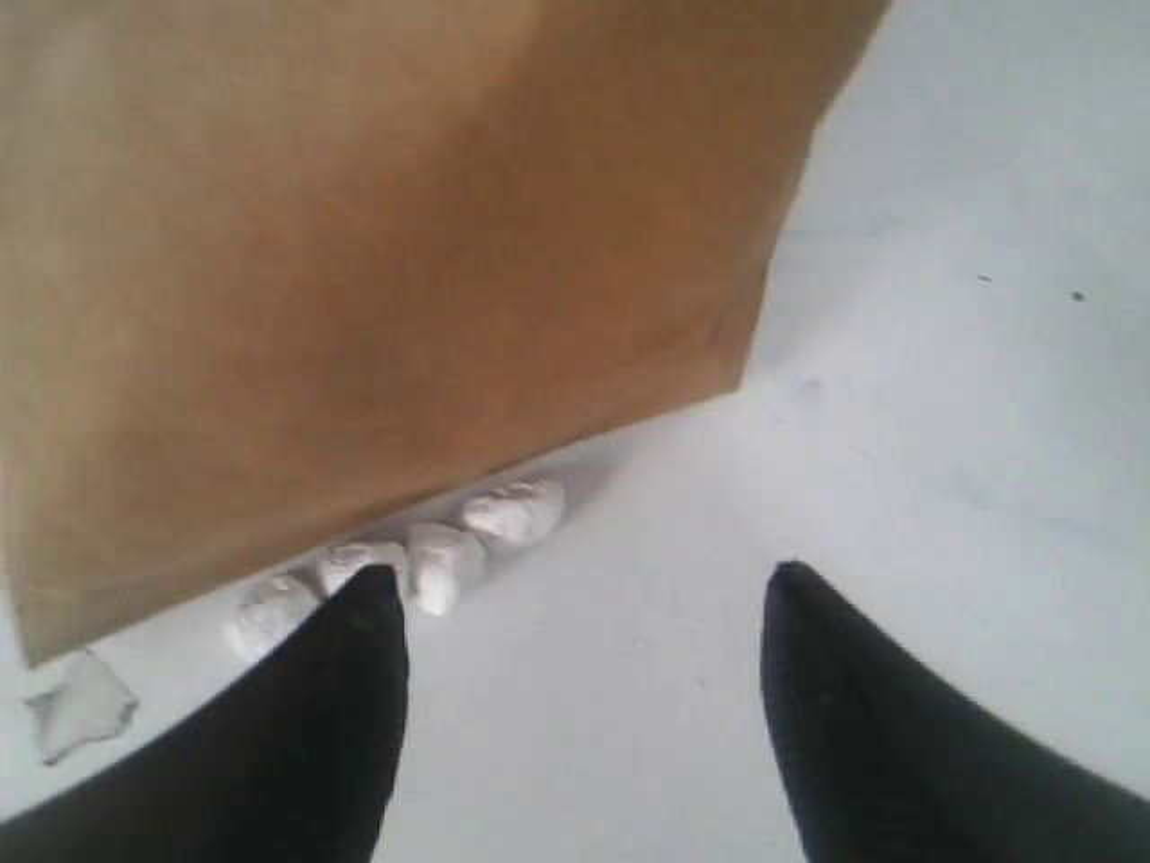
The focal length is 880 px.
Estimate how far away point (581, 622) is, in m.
0.244
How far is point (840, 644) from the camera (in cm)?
9.2
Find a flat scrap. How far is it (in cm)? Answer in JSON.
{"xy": [72, 702], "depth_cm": 21.2}
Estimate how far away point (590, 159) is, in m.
0.149
